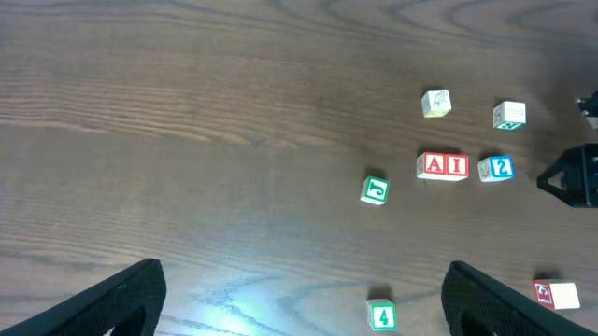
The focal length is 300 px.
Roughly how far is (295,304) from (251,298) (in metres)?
0.06

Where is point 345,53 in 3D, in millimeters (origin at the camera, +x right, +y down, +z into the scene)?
(70, -183, 482)

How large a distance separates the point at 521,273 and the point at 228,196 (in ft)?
1.36

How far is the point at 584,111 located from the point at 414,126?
18.8 cm

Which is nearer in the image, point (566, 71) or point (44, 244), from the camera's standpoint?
point (44, 244)

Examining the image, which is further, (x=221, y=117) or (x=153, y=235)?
(x=221, y=117)

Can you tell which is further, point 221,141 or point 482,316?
point 221,141

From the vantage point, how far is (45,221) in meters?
0.43

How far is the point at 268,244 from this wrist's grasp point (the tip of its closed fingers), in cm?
33.5

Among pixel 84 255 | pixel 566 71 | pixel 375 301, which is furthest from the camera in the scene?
pixel 566 71

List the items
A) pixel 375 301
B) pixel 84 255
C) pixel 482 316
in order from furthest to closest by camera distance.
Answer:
pixel 84 255 > pixel 375 301 > pixel 482 316

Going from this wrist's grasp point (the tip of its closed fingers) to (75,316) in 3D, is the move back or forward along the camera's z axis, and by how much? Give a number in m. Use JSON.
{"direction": "back", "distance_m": 0.035}

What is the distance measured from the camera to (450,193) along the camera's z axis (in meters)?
0.43

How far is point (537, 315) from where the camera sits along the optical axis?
62 millimetres

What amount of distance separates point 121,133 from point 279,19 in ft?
1.02

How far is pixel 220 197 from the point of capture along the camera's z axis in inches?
17.14

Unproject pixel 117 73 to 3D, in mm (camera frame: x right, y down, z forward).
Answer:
(-295, -153, 484)

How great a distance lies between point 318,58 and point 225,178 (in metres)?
0.24

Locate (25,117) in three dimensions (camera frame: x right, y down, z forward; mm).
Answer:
(-431, -80, 470)

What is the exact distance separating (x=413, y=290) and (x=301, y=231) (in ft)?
0.55

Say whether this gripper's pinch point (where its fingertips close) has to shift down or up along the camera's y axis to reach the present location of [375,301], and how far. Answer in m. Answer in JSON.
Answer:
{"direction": "down", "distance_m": 0.137}

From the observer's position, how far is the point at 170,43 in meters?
0.49

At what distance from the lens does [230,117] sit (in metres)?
0.46

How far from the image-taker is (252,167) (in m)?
0.44

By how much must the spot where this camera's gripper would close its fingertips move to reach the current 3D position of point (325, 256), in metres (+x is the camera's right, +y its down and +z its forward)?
(0.034, 0.086, 0.319)

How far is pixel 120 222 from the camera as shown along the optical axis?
1.412ft

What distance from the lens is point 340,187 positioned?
0.43 m
